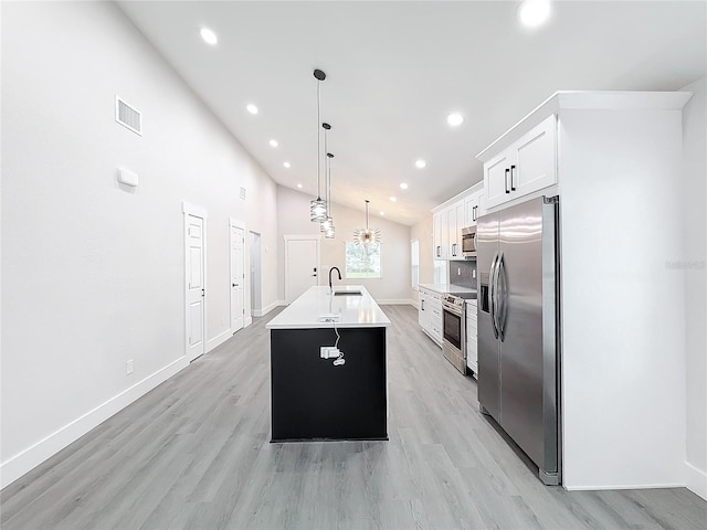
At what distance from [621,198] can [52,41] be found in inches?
158

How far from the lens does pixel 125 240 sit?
3.39m

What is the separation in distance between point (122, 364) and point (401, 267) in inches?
326

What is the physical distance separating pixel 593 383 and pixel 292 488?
1.89m

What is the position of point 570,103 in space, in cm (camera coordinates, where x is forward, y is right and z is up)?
(204, 126, 94)

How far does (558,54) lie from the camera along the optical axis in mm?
2234

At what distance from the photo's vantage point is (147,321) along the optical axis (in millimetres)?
3746

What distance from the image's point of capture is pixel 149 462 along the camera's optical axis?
2.38 metres

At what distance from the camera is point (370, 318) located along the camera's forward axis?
2.75 metres

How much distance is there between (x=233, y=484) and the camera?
213 cm

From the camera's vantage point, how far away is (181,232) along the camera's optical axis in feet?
14.7

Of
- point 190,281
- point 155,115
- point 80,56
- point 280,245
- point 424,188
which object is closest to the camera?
point 80,56

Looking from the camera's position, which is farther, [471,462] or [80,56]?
[80,56]

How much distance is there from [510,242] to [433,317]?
3.31m

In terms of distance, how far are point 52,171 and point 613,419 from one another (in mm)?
4047

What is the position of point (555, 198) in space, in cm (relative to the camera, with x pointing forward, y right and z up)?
(211, 121, 40)

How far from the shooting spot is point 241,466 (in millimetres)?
2326

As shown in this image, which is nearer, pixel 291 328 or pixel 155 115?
pixel 291 328

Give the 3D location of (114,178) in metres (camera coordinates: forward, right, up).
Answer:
(3.23, -2.20, 0.80)

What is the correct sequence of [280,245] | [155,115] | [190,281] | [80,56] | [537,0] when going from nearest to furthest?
[537,0]
[80,56]
[155,115]
[190,281]
[280,245]

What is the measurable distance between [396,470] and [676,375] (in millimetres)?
1770

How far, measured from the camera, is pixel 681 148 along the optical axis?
6.76 feet
